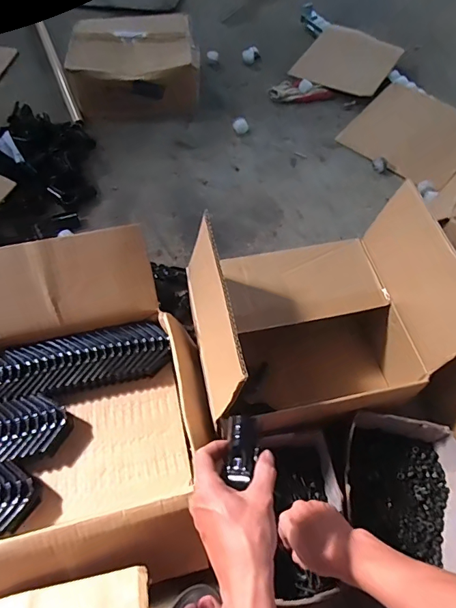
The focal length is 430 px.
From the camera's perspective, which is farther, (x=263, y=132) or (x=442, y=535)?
(x=263, y=132)

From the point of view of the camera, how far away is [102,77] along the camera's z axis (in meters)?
1.054

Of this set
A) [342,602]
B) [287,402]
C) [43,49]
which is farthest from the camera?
[43,49]

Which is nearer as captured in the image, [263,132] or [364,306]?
[364,306]

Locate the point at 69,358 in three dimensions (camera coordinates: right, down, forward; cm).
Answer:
(-24.2, 8.4, 66.3)

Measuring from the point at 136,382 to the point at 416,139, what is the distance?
89.5 centimetres

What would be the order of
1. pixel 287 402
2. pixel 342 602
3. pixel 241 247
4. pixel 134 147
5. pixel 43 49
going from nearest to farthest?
pixel 342 602, pixel 287 402, pixel 241 247, pixel 134 147, pixel 43 49

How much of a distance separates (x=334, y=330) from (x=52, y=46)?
1227 mm

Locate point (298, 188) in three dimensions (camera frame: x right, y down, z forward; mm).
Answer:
(166, -271, 1014)

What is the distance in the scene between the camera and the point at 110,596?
499mm

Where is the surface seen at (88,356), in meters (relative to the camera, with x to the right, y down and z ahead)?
(-0.214, 0.081, 0.663)

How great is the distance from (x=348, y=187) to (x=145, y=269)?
1.876 feet

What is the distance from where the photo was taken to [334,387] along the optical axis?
0.751 metres

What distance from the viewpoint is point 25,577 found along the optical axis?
0.497m

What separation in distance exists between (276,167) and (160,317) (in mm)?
566

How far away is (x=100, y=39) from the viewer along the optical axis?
111.3 cm

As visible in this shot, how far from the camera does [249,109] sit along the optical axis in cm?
116.8

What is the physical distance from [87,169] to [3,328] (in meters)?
0.519

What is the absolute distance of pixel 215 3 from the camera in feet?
4.784

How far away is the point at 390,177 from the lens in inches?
40.60

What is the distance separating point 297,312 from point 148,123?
746 mm

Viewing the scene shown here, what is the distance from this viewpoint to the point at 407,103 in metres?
1.102

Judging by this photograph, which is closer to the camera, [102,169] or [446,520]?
[446,520]
